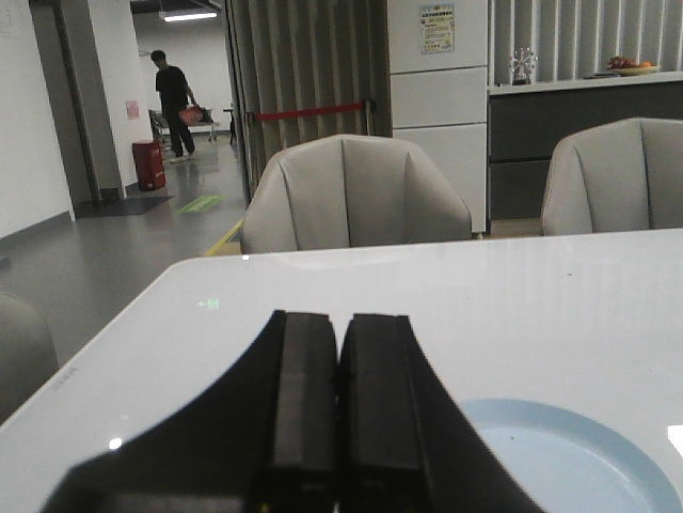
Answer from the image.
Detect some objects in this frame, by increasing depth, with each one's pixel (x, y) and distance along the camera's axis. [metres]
- light blue plate: [568, 462]; 0.382 m
- beige upholstered chair: [28, 358]; 0.691 m
- beige upholstered chair: [625, 174]; 1.068 m
- beige upholstered chair: [340, 190]; 1.212 m

